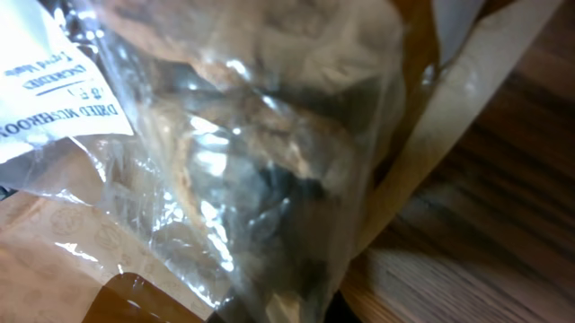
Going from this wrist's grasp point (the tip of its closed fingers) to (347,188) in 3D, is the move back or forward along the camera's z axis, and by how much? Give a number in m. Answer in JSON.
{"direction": "back", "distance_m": 0.018}

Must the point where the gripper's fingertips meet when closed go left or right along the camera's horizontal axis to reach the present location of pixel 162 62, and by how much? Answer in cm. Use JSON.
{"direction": "left", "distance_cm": 3.7}

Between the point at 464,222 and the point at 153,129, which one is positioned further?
the point at 153,129

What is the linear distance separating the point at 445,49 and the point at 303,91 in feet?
0.099

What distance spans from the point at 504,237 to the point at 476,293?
2.3 centimetres

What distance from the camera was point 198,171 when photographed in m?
0.089

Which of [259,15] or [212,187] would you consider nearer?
[259,15]

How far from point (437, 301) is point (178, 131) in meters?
0.093

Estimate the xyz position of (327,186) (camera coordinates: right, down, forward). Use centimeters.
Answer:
(1.1, 0.7, 7.6)

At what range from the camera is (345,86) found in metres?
0.064

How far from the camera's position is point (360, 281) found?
104mm

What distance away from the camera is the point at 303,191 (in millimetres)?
77

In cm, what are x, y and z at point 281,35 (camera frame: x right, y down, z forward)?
(-0.1, -2.8, 6.6)

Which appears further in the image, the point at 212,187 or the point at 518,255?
the point at 212,187

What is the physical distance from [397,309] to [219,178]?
76mm

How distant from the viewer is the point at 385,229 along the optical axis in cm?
8.2

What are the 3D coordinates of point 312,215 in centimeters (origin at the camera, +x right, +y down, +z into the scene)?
(0.8, 1.5, 8.0)

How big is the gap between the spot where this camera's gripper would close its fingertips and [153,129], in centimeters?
6.3

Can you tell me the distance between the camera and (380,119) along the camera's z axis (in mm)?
65

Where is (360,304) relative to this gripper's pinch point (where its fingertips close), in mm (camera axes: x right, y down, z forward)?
(30, 21, 18)

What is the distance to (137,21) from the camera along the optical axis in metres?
0.085

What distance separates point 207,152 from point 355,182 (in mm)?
43

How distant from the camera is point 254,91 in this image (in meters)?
0.074

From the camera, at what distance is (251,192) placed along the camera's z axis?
3.24 inches

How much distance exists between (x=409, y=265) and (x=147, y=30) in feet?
0.337
